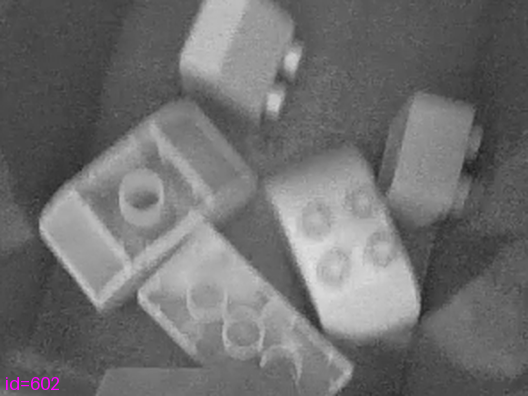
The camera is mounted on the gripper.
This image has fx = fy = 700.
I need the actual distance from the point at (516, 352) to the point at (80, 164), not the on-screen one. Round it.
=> 0.15 metres
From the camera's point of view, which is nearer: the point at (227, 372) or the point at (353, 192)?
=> The point at (227, 372)
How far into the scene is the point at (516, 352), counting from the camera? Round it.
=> 0.15 metres
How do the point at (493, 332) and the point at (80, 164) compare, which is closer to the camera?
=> The point at (493, 332)
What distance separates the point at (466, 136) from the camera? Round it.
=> 0.22 metres
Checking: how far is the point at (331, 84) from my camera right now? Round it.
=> 0.25 metres
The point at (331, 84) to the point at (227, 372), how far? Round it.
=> 0.16 metres
